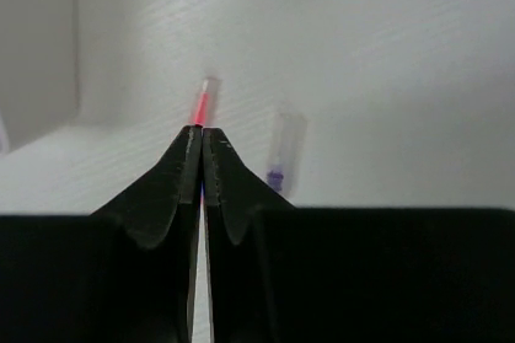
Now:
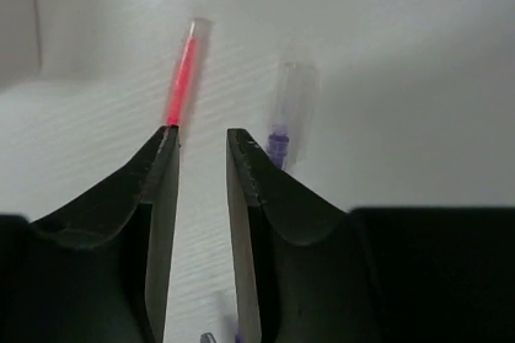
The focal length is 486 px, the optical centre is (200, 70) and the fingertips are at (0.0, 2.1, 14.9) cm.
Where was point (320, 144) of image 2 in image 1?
[309, 181]
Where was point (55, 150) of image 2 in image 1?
[87, 187]
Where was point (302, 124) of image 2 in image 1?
[294, 164]
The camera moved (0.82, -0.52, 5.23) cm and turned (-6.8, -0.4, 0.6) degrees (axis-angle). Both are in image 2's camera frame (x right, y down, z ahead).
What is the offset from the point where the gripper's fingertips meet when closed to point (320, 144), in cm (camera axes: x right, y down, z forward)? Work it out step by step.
Same point in image 1: (309, 181)
Lens distortion: small
Corrected for the turn = (309, 181) rotated by (6.8, 0.4, -0.6) degrees = (311, 121)
Disparity in y = 121 - 144 = -23 px
Pixels from centre = 121 - 70 = 51 px
Depth = (focal length × move down - pixels from centre × move ahead) / disparity = (486 × (-0.52) - 51 × 5.23) / (-23) = (-252.72 - 266.73) / (-23) = -519.45 / (-23) = 22.6 cm
Right of the camera = (x - centre x) × depth / focal length = (320 - 200) × 22.6 / 486 = 5.6 cm
Down from the camera = (y - centre y) × depth / focal length = (144 - 70) × 22.6 / 486 = 3.4 cm
From the fingertips = (right, down, depth) - fingertips = (5.6, 3.4, 22.6) - (0.0, 2.1, 14.9) = (5.6, 1.3, 7.7) cm
Would closing now pinch that exact spot? no
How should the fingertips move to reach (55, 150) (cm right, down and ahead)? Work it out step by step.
Same point in image 1: (87, 187)
Lens distortion: small
Corrected for the turn = (87, 187) rotated by (6.8, 0.4, -0.6) degrees = (94, 128)
Disparity in x = 94 - 55 = 39 px
Pixels from centre = 94 - 200 = -106 px
Depth = (focal length × move right - pixels from centre × move ahead) / disparity = (486 × 0.82 - (-106) × 5.23) / 39 = (398.52 - (-554.38)) / 39 = 952.9 / 39 = 24.4 cm
Right of the camera = (x - centre x) × depth / focal length = (55 - 200) × 24.4 / 486 = -7.3 cm
Down from the camera = (y - centre y) × depth / focal length = (150 - 70) × 24.4 / 486 = 4.0 cm
From the fingertips = (right, down, depth) - fingertips = (-7.3, 4.0, 24.4) - (0.0, 2.1, 14.9) = (-7.3, 1.9, 9.5) cm
Would closing now pinch that exact spot? no
